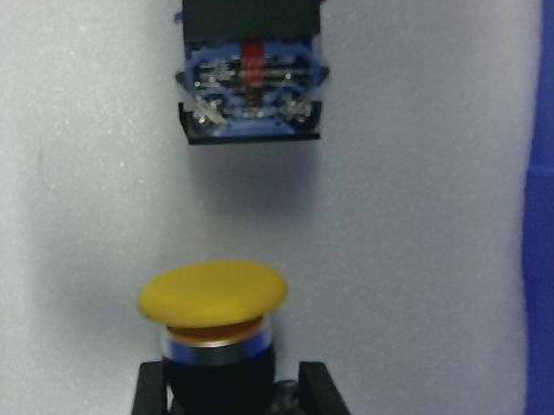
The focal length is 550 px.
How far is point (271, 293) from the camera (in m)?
0.14
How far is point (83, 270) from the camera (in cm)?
16.7
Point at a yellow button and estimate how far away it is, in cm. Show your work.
Position in the image: (212, 294)
Edges: (138, 300), (286, 287)
Span in the image = √((286 − 138)² + (300 − 287)²) = 149 px
Actual span ≈ 3.9 cm
Distance from the camera = focal length × actual span / span in the image = 550 × 3.9 / 149 = 14.4 cm
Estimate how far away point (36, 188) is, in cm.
16.4
